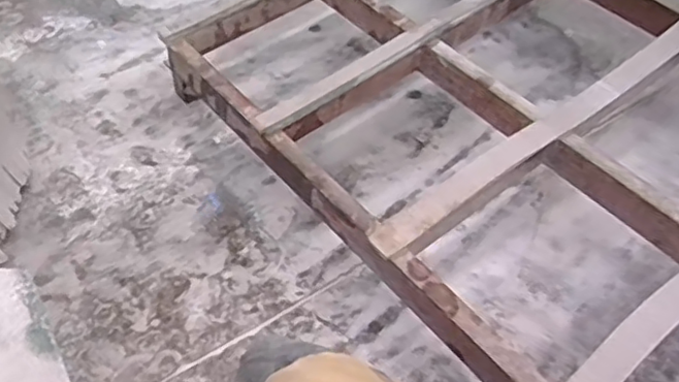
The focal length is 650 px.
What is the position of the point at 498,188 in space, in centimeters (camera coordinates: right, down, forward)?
(30.1, -0.6, 131.7)

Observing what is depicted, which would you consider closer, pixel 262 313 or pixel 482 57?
pixel 262 313

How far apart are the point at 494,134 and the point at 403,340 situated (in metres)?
0.549

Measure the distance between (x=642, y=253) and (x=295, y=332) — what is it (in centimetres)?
69.2

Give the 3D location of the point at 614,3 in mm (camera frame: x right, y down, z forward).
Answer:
(655, -457, 1677)

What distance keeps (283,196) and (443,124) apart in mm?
429

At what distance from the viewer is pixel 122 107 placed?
4.918ft

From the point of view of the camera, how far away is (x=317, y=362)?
1.966 ft

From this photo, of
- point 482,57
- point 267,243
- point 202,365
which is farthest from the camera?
point 482,57

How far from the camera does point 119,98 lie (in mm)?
1512

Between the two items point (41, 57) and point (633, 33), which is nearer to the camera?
point (41, 57)

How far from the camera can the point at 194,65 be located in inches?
53.31

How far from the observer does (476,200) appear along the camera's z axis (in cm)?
127.7

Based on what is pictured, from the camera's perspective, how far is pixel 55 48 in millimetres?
1605

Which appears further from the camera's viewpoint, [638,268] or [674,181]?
[674,181]

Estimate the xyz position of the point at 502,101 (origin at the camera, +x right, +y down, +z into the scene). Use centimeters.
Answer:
(31.8, -18.1, 136.1)

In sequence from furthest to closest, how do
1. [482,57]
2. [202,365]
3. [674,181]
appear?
[482,57]
[674,181]
[202,365]

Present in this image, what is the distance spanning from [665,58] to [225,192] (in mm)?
1005

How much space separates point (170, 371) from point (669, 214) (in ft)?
3.004

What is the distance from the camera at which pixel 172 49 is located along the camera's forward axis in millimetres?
1363

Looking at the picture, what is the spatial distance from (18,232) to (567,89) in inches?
52.30

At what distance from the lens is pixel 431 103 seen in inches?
62.50

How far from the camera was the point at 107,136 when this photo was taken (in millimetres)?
1441
